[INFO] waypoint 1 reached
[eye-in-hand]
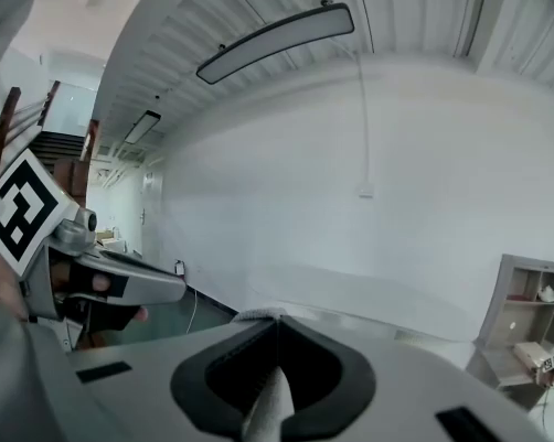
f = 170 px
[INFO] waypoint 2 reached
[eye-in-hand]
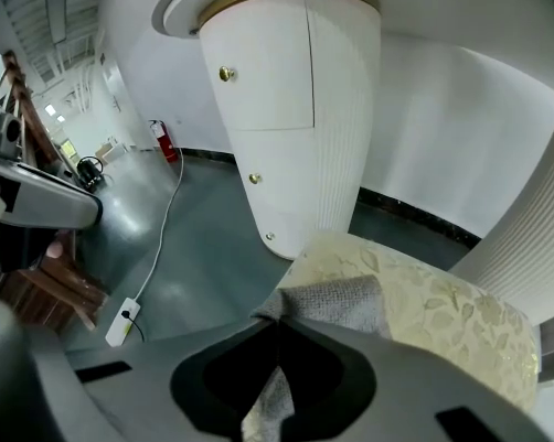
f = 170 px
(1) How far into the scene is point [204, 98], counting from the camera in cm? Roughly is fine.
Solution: 98 centimeters.
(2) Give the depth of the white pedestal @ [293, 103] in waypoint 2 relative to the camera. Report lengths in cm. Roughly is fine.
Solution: 25 centimeters.
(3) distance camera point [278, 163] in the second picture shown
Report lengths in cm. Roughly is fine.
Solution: 35 centimeters.
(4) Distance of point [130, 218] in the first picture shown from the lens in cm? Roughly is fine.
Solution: 343 centimeters.
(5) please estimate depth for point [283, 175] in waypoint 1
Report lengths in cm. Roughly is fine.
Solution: 135 centimeters.
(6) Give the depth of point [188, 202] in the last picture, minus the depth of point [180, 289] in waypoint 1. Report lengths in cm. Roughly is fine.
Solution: 87 centimeters.
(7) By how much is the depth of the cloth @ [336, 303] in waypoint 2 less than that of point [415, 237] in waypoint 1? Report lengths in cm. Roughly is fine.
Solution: 76 centimeters.
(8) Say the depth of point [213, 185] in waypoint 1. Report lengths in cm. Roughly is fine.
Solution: 177 centimeters.
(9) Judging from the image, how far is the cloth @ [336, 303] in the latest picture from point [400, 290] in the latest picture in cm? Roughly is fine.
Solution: 7 centimeters.
